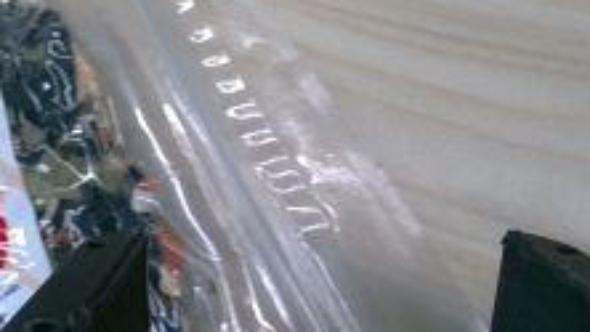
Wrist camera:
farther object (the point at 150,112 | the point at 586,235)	the point at 150,112
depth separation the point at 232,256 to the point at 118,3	38 mm
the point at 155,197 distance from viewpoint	147 mm
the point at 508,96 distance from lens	141 mm
